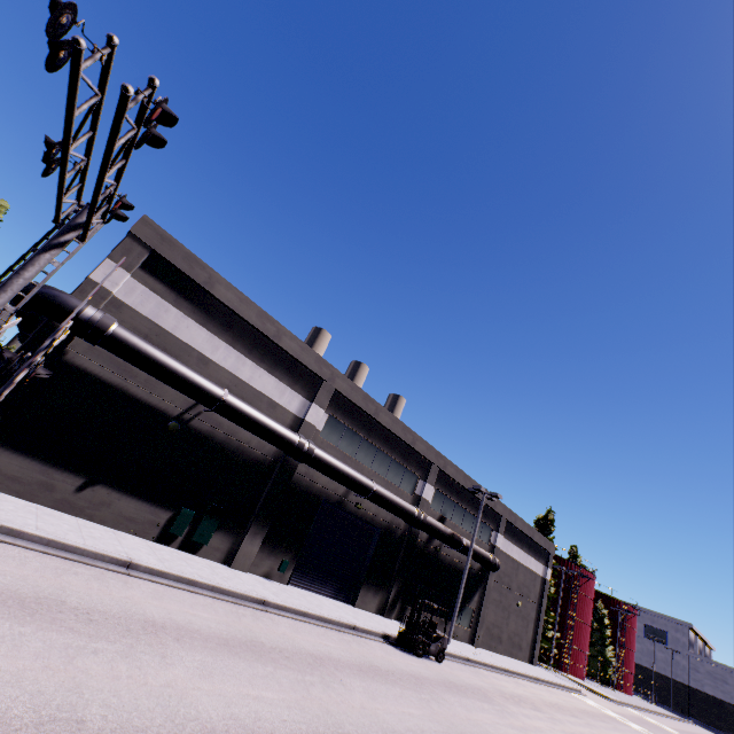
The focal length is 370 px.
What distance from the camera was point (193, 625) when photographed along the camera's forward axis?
9.02 metres

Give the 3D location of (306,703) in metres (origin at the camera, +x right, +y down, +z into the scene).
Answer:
(-1.26, 7.02, 7.65)

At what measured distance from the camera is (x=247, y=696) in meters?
6.87

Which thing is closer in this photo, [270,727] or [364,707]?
[270,727]

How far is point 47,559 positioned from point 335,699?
7769mm

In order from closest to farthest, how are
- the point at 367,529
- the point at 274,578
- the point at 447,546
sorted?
1. the point at 274,578
2. the point at 367,529
3. the point at 447,546

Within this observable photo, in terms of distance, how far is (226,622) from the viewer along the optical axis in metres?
10.3

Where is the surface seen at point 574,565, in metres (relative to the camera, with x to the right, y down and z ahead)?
(26.72, 25.69, 47.38)

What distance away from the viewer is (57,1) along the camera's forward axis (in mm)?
5719

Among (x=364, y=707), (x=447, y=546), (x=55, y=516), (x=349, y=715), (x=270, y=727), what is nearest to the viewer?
(x=270, y=727)

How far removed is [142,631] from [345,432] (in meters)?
14.6

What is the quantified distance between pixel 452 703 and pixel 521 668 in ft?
70.4

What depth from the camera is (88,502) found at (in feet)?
44.0

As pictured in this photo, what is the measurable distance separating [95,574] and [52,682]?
5.40m

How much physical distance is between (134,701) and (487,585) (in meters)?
30.6

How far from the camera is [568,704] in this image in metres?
22.6

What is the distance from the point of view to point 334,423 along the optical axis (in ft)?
69.6

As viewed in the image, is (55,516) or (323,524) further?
(323,524)

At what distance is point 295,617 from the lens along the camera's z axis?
1382 cm

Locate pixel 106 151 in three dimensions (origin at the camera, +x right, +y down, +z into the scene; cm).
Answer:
(-547, -451, 770)

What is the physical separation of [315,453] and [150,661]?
11.9 meters

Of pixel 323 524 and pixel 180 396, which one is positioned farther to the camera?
pixel 323 524

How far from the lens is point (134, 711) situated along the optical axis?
515 cm
